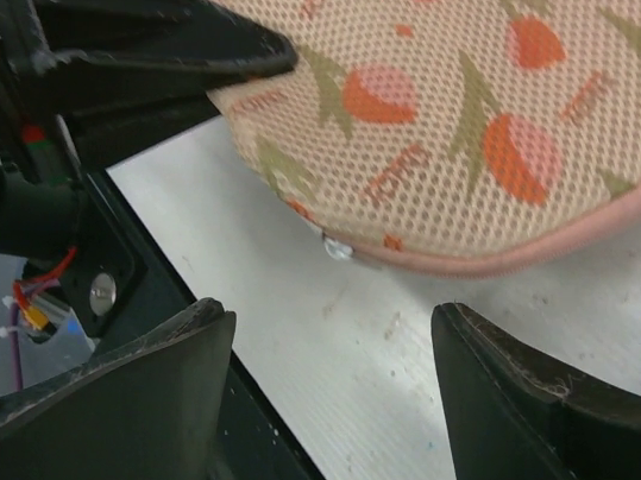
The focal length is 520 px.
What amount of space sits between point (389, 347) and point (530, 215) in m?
0.106

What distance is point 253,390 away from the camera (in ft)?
0.912

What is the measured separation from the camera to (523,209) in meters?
0.150

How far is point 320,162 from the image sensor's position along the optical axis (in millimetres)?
154

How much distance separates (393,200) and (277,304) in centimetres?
13.9

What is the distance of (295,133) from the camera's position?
158 millimetres

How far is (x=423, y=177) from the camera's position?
15.7 cm

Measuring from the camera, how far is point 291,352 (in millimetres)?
266

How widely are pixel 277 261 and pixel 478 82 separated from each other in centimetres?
15.3

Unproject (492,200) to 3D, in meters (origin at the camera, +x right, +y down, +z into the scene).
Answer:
(0.052, -0.012, 0.152)

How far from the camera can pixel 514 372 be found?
0.292 feet

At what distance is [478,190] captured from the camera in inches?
6.05

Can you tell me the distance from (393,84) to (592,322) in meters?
0.113

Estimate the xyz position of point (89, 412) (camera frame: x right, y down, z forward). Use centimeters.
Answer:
(-3.2, 2.4, 7.2)

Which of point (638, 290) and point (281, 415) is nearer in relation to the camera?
point (638, 290)

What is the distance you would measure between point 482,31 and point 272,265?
163mm

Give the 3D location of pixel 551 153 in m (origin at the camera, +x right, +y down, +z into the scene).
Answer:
(0.070, -0.026, 0.154)

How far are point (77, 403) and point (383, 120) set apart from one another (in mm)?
119

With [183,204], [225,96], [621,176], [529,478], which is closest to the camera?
[529,478]

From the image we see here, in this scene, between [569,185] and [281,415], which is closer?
[569,185]

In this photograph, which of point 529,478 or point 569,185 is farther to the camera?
point 569,185

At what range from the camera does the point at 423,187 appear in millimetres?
156

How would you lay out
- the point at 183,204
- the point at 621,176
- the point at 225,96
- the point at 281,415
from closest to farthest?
the point at 621,176
the point at 225,96
the point at 281,415
the point at 183,204
